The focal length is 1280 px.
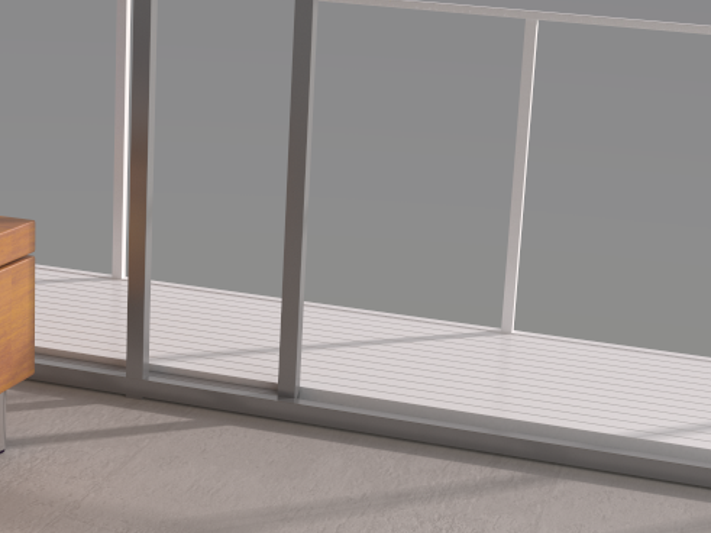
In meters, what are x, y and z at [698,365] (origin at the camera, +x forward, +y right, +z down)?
(3.82, 1.03, 0.30)

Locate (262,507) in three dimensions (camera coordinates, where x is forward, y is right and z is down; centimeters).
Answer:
(298, -21, 54)

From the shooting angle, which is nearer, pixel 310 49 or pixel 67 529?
pixel 67 529

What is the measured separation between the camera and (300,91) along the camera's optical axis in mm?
3270

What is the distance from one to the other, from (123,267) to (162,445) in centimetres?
123

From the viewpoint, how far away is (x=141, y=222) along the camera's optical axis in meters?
3.45

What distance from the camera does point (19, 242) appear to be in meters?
3.08

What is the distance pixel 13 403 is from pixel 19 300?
20.0 inches

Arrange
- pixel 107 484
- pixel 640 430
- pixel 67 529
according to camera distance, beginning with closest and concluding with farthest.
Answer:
pixel 67 529 → pixel 107 484 → pixel 640 430

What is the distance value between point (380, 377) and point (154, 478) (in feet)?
2.49

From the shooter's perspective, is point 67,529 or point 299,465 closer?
point 67,529

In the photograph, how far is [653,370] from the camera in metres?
3.76

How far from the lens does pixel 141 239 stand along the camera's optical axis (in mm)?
3466

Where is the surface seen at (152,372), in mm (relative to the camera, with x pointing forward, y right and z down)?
(3621, -553, 289)

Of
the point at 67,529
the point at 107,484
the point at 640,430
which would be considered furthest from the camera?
the point at 640,430

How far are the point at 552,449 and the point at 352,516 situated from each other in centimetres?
59

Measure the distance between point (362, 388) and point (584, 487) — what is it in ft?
2.25

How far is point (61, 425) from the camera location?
3.40 m

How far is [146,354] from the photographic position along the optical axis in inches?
141

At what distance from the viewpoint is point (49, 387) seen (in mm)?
3645

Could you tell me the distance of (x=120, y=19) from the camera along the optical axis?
4.18 meters

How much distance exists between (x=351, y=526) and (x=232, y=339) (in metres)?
1.08
